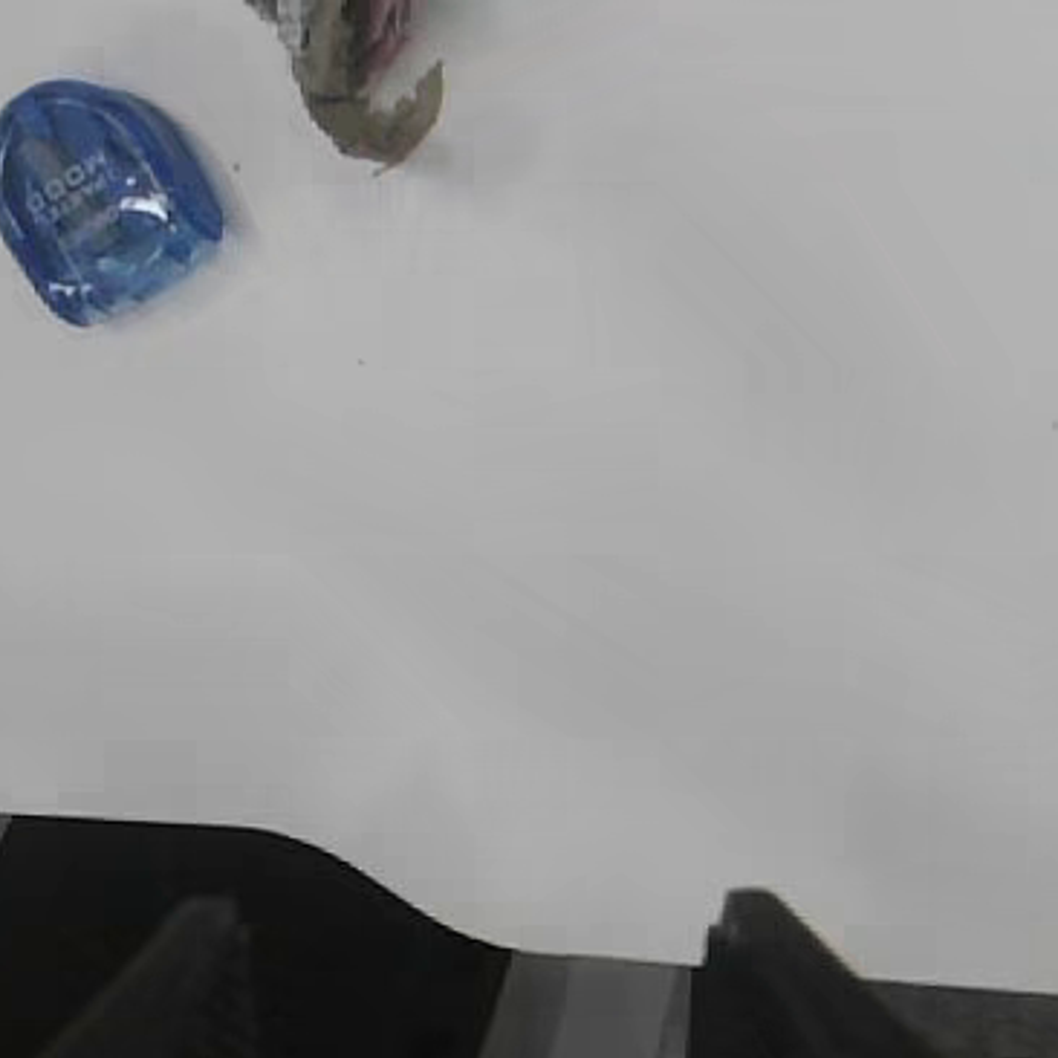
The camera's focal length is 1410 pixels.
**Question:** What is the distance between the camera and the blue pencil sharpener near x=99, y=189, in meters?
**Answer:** 0.26

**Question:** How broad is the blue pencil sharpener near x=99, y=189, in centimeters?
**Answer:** 4

